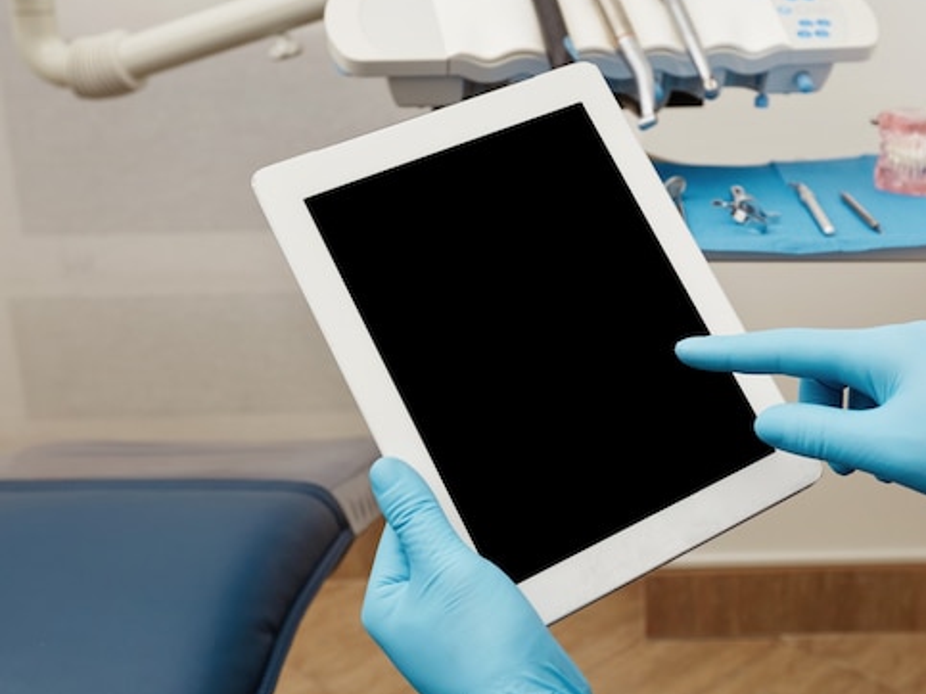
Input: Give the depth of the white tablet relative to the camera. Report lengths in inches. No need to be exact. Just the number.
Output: 34
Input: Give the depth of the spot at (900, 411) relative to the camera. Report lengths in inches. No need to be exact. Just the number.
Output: 33
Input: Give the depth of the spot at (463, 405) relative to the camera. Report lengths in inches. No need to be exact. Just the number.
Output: 33
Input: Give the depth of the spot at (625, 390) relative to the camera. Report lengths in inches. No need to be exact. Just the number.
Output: 34
